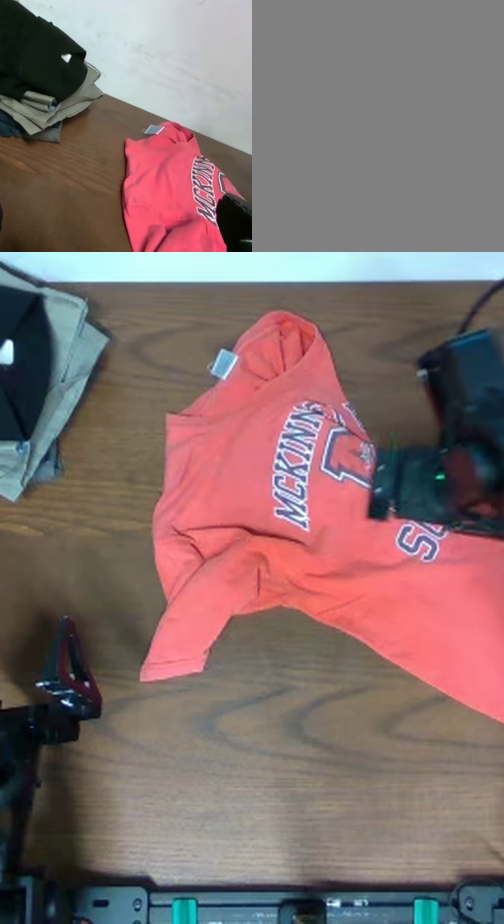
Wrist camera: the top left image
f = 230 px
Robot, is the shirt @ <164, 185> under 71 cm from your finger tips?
Yes
